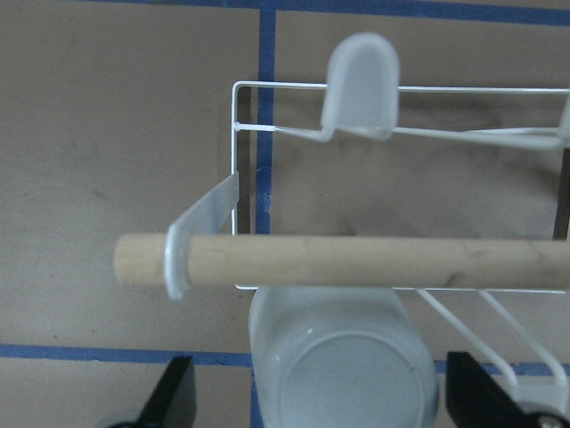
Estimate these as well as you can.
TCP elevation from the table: 126 mm
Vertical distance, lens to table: 274 mm
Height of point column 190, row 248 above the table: 174 mm
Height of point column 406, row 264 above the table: 175 mm
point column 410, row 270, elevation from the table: 175 mm
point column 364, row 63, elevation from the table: 159 mm
